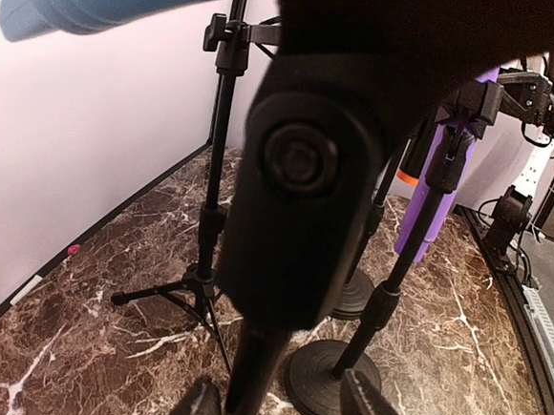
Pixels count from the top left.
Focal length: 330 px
Need the camera-distance difference: pixel x=122, y=73 minus pixel x=139, y=310.
The front-to-back separation from pixel x=139, y=310 back to pixel x=122, y=73 is 9.3 centimeters.
Need the camera-distance difference: pixel x=172, y=302 minus pixel x=315, y=398.
The front-to-back separation from pixel x=315, y=398 back to pixel x=172, y=302 is 8.9 centimeters.
I'd like the distance from the camera to pixel x=336, y=324.
The picture puts pixel x=336, y=324 at a depth of 39.9 centimeters.
how far pixel x=336, y=324 from pixel x=46, y=177
The real-world distance between pixel x=336, y=324 and pixel x=46, y=177 is approximately 42.6 centimeters.
Measure pixel x=122, y=73 to pixel x=305, y=340, straight line.
Straight-line distance, pixel x=122, y=73 to pixel x=305, y=340: 46.6 centimeters.
